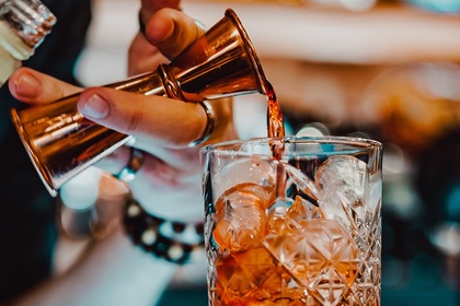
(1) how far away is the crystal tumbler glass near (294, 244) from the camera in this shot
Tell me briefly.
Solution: About 57.5 centimetres from the camera.
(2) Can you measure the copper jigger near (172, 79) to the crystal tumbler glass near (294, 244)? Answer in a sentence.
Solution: That's roughly 10.1 centimetres.
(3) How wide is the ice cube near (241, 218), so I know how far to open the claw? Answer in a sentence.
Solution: That'd be about 3.1 centimetres.
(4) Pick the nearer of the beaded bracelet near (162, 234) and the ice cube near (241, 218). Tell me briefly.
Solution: Should be the ice cube.
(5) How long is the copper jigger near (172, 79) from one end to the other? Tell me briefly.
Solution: close to 11.0 centimetres
